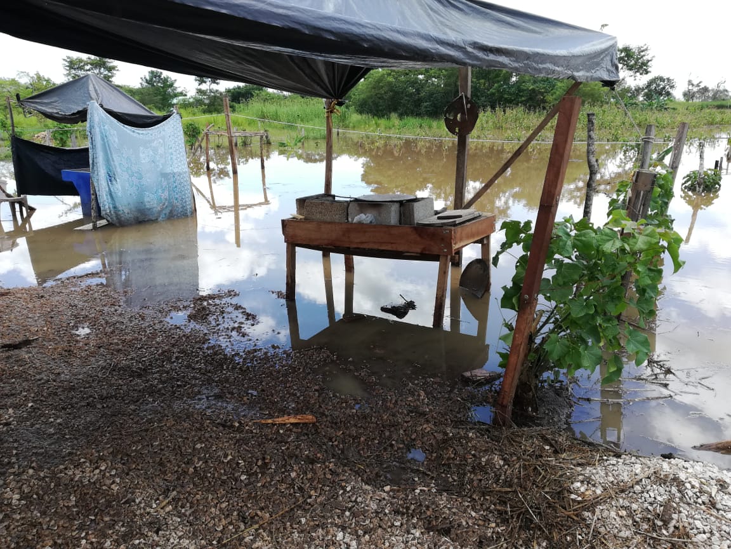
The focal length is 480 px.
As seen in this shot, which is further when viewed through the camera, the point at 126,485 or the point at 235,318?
the point at 235,318

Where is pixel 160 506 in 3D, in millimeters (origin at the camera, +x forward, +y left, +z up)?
(2318, 987, -1115)

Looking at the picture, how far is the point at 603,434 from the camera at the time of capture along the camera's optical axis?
3.12 metres

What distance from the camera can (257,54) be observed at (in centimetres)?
430

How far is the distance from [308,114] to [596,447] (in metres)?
29.0

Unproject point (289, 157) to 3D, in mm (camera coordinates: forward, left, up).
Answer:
(20125, 3201, 4875)

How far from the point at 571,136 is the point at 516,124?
20584 millimetres

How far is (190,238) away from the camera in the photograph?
8211 mm

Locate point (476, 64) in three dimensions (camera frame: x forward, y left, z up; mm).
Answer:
(2586, -596, 1128)

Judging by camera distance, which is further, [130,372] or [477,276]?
[477,276]

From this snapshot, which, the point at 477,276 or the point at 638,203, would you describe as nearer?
the point at 638,203

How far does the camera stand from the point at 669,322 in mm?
4691

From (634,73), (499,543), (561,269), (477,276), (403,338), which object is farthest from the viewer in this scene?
(634,73)

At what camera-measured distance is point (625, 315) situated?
4965 mm

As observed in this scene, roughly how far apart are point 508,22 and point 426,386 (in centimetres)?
265

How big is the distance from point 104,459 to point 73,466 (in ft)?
0.49

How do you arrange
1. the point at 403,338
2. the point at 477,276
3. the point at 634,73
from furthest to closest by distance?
the point at 634,73, the point at 477,276, the point at 403,338

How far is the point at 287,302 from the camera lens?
17.5ft

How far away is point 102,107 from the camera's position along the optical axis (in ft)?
28.4

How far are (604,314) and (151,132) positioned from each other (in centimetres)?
884

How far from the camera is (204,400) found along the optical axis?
339 cm

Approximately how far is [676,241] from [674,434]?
1.36m

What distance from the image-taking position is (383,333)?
183 inches
